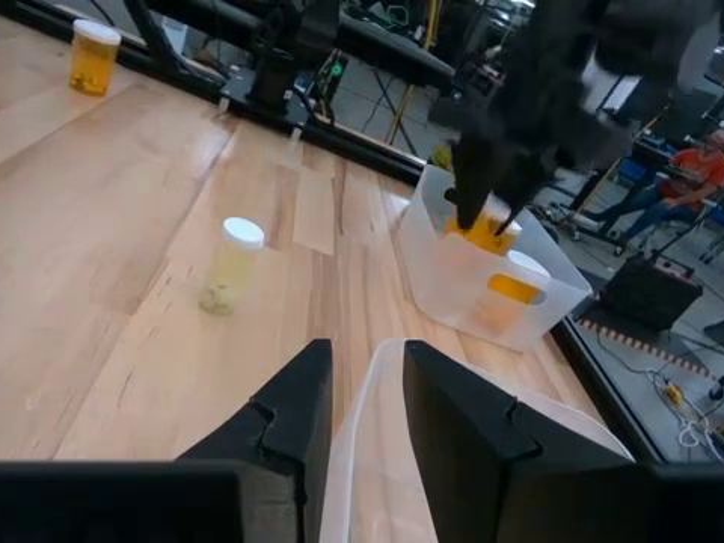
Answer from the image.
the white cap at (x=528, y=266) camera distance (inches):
17.3
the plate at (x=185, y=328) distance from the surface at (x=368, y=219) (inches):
not in view
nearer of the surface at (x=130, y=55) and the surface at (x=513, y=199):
surface at (x=513, y=199)
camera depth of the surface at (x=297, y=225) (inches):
19.1
